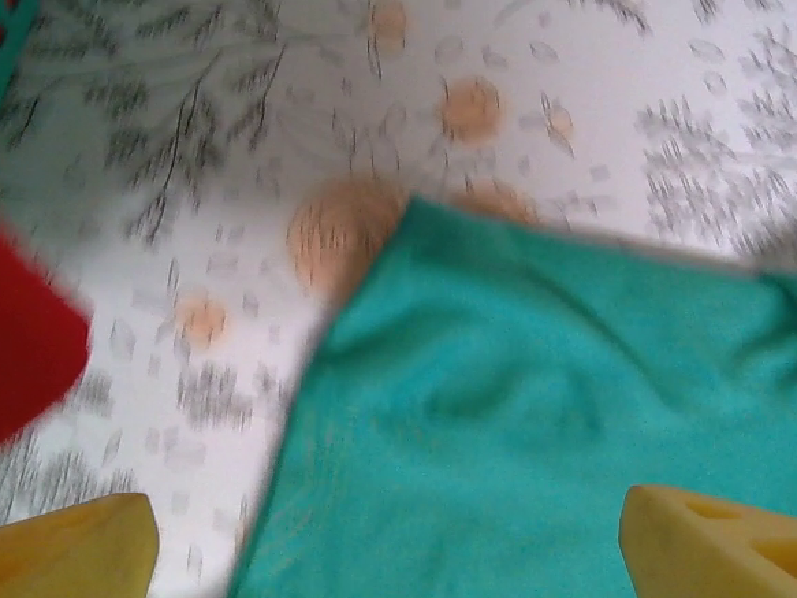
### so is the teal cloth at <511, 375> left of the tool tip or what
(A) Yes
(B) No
(B) No

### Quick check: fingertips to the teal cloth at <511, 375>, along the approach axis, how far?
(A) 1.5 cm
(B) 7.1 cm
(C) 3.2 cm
(B) 7.1 cm

